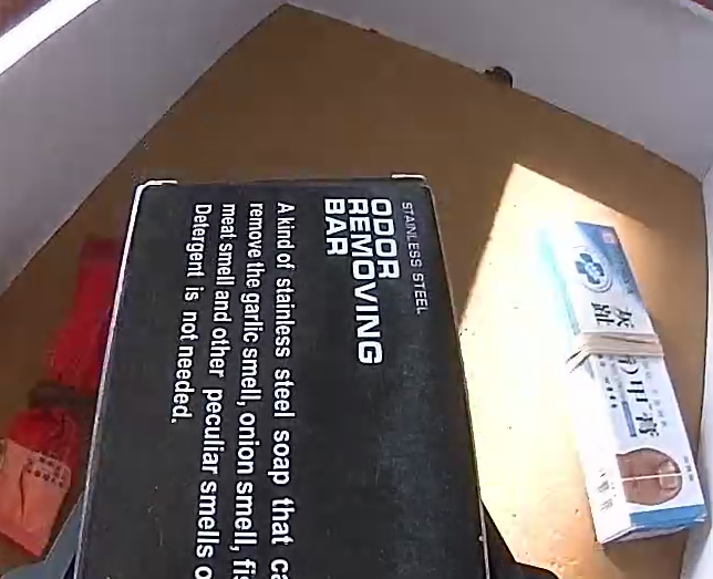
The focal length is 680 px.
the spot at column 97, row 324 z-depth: 21.8 centimeters
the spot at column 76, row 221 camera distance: 27.2 centimeters
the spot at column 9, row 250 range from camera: 23.6 centimeters
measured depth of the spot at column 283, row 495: 9.0 centimeters
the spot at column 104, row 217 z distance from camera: 27.7 centimeters
